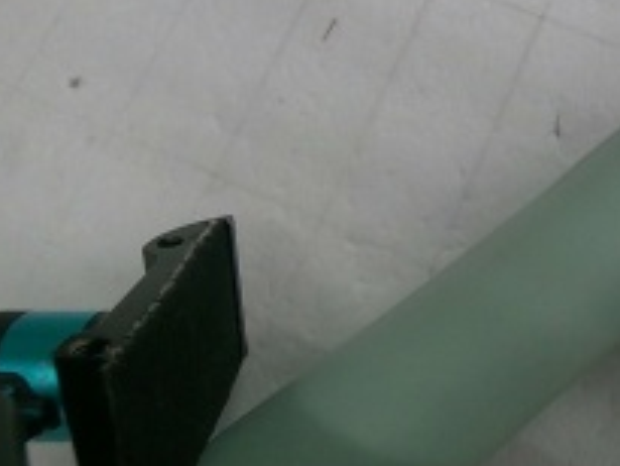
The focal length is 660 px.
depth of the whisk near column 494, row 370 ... 0.075 m
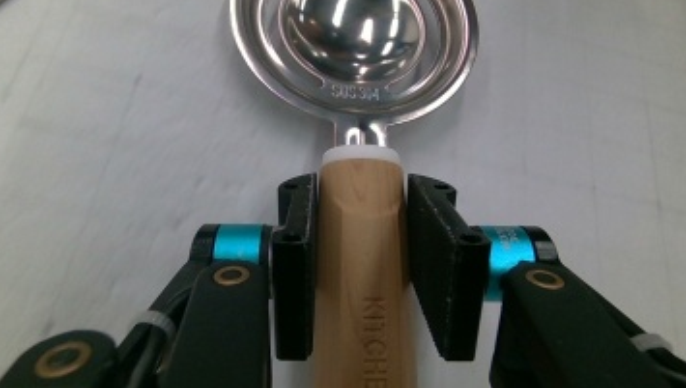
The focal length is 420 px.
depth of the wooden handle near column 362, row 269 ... 0.085 m
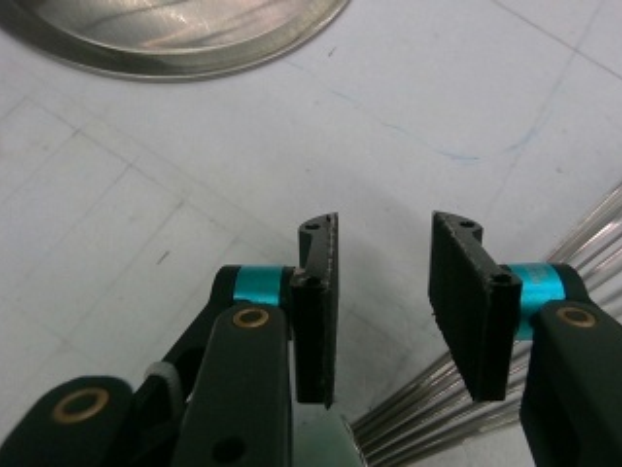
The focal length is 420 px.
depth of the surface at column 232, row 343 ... 0.062 m
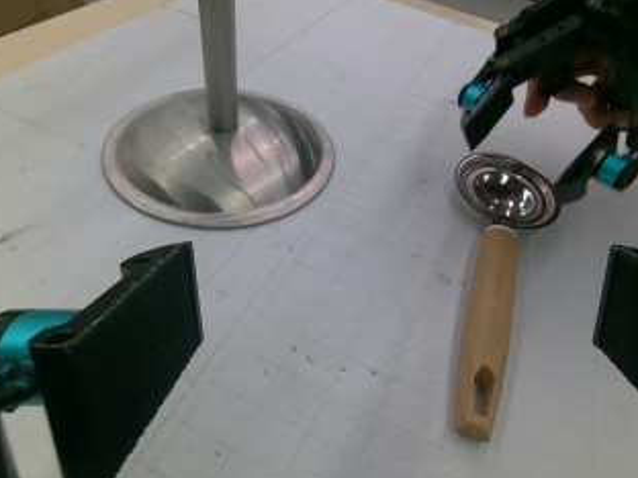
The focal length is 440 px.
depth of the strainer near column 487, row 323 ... 0.211 m
